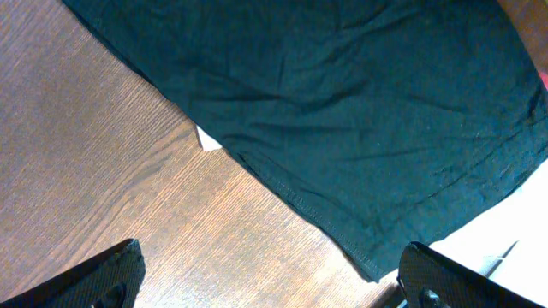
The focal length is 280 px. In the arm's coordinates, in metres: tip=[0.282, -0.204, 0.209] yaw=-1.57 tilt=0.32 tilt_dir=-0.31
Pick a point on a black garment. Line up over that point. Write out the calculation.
Black garment: pixel (368, 99)
Where the gripper would land: (252, 161)
Offset right in the picture ~ 0.127 m
Offset up in the picture ~ 0.067 m
Picture right, in the arm's axes = (cos(yaw), sin(yaw)) = (cos(-1.57), sin(-1.57)) = (0.001, -1.000)
Picture up, in the arm's axes = (-sin(yaw), cos(yaw)) = (1.000, 0.001)
Move = offset right * picture right + offset up * picture up = 0.127 * (0.001, -1.000) + 0.067 * (1.000, 0.001) = (0.067, -0.127) m
Goal = tip + move = (0.282, -0.204) + (0.067, -0.127) = (0.349, -0.331) m
Length of the move = sqrt(0.067**2 + (-0.127)**2) = 0.144 m
Lined up before the move (within 0.02 m)? 0.144 >= 0.02, so no
